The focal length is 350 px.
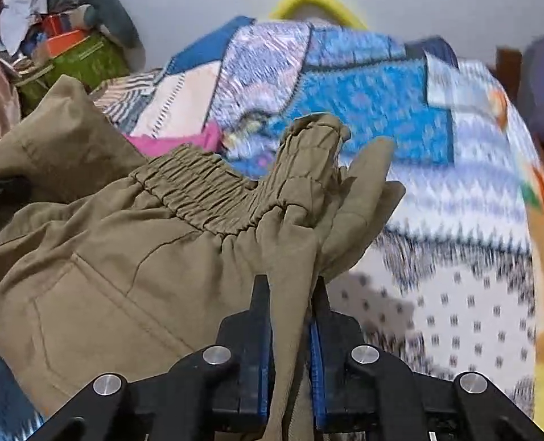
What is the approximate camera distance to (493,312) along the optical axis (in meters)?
0.239

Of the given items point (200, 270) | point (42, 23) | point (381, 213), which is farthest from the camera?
point (42, 23)

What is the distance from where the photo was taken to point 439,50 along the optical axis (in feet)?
2.295

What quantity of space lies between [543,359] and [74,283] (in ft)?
1.100

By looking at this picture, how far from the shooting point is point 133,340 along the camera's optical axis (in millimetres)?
150

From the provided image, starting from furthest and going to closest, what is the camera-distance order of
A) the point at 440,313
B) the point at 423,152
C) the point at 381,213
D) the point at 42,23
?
the point at 42,23, the point at 423,152, the point at 440,313, the point at 381,213

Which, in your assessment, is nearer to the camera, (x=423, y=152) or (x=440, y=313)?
(x=440, y=313)

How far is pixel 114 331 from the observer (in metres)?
0.153

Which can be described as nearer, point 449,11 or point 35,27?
point 449,11

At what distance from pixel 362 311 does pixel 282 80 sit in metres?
0.474

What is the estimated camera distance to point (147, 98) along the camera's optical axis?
28.68 inches

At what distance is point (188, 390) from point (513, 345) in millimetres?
262

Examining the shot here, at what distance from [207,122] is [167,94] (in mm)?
165

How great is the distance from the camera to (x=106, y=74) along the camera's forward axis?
1.527 meters

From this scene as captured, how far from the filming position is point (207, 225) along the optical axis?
0.192m

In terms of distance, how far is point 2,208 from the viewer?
0.644 feet

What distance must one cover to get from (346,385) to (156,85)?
0.822m

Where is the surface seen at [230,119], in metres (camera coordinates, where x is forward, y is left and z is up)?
(0.569, 0.070, 0.169)

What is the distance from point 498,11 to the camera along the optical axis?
104.6 centimetres

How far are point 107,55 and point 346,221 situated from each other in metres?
1.840

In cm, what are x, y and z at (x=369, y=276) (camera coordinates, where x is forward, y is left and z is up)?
(28.8, -8.2, -4.8)

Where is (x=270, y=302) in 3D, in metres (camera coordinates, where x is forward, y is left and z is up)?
(0.100, 0.000, -0.024)

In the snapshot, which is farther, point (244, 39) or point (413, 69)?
point (244, 39)
